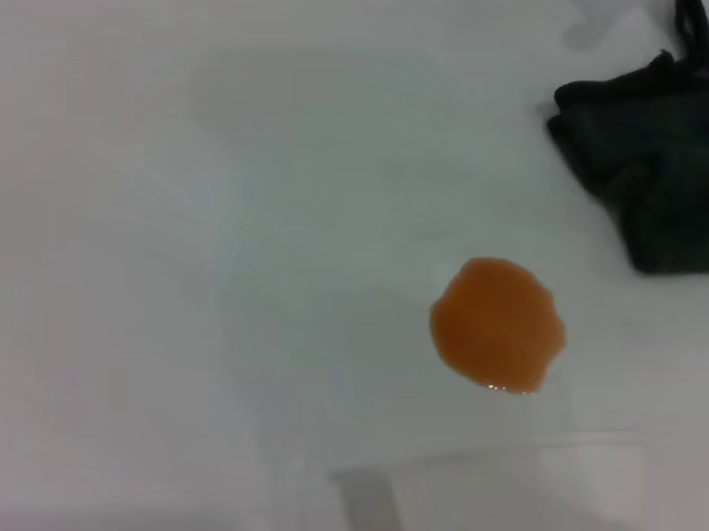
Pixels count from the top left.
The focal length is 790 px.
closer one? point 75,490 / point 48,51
point 75,490
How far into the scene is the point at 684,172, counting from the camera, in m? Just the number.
0.295
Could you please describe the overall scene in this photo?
A pale, slightly glossy surface fills most of the view, with a rounded orange-brown patch that looks like spilled liquid right of the middle. A black object, possibly fabric, comes in from the upper right edge. Near the bottom there is a faint, translucent shape with a grey strip at its left.
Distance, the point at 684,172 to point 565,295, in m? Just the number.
0.064
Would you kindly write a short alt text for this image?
An orange-brown patch on a pale surface, with a black object at the upper right.
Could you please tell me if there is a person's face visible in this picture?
No, there is no face in view.
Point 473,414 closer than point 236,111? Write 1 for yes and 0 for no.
1
